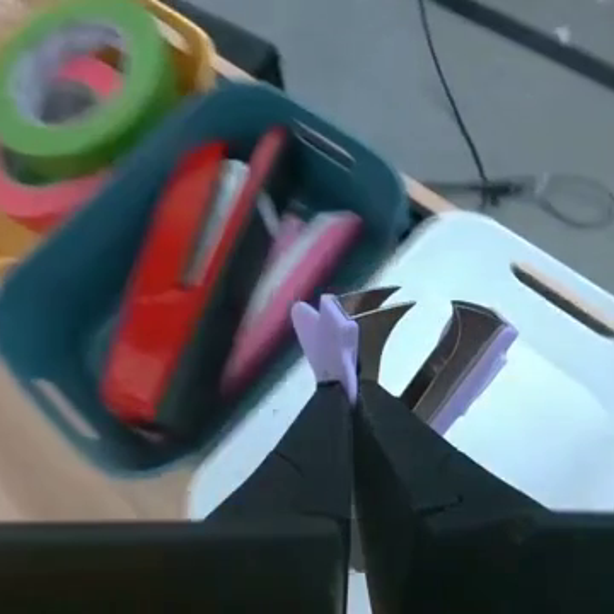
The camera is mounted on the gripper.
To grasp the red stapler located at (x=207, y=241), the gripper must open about 6 centimeters.
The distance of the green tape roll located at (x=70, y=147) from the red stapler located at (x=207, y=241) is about 10 centimeters.
